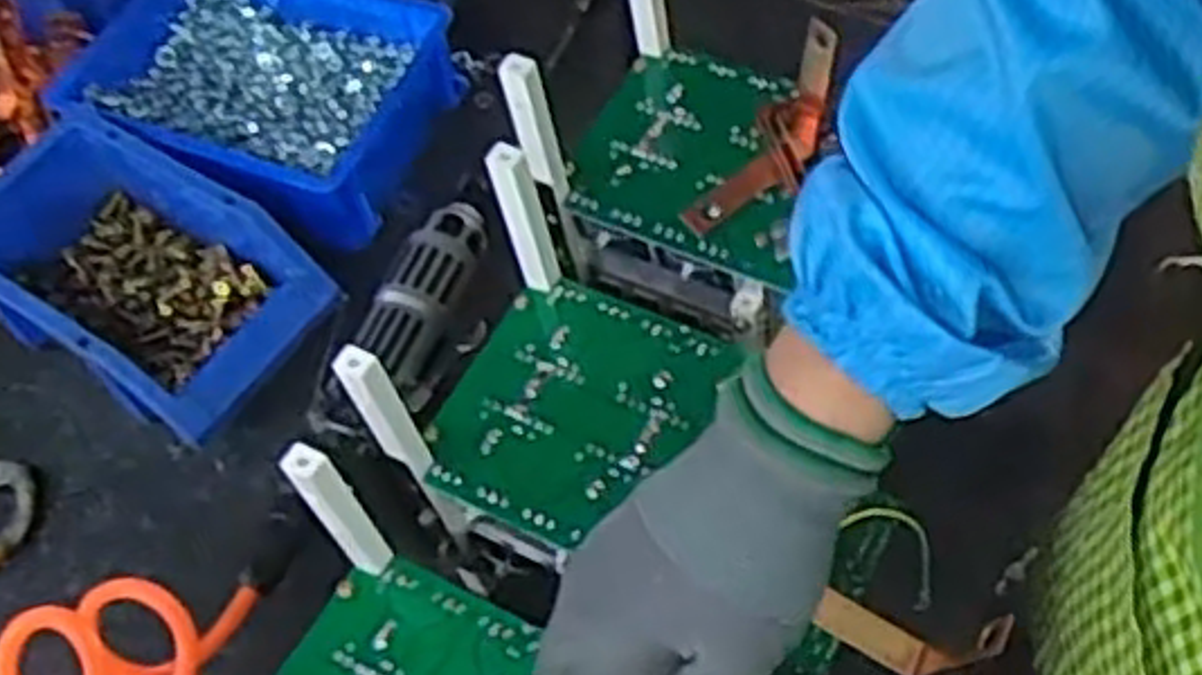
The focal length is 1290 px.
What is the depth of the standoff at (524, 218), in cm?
53.4
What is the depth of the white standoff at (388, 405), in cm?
48.5
